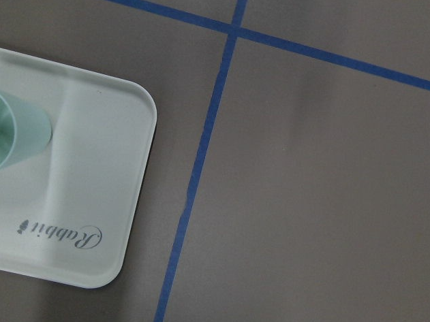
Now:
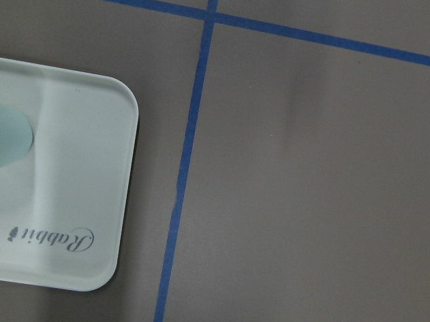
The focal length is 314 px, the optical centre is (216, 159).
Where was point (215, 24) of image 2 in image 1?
[238, 38]
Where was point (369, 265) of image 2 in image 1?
[367, 283]
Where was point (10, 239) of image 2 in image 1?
[20, 232]
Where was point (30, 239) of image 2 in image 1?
[39, 233]
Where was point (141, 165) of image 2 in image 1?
[154, 169]
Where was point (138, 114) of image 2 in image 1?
[156, 119]
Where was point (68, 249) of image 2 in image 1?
[75, 245]
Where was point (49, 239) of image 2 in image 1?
[58, 235]
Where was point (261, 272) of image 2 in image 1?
[262, 282]
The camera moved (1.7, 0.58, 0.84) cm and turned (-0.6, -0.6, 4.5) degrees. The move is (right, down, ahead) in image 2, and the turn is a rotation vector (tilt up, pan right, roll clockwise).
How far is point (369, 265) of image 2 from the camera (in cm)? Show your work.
Match in image 1: (367, 283)
Lens distortion: small
Corrected for the turn = (367, 283) rotated by (0.6, 0.6, -4.5) degrees = (380, 268)
Parallax in x = 380 - 369 = 11 px
Pixels from centre = 380 - 216 = 164 px
Depth = (focal length * move right - pixels from centre * move ahead) / parallax = (314 * 1.7 - 164 * 0.84) / 11 = (533.8 - 137.76) / 11 = 396.04 / 11 = 36.0 cm
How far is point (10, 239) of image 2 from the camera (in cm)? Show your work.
Match in image 1: (20, 232)
Lens distortion: small
Corrected for the turn = (20, 232) rotated by (0.6, 0.6, -4.5) degrees = (31, 243)
Parallax in x = 31 - 10 = 21 px
Pixels from centre = 31 - 216 = -185 px
Depth = (focal length * move right - pixels from centre * move ahead) / parallax = (314 * 1.7 - (-185) * 0.84) / 21 = (533.8 - (-155.4)) / 21 = 689.2 / 21 = 32.8 cm
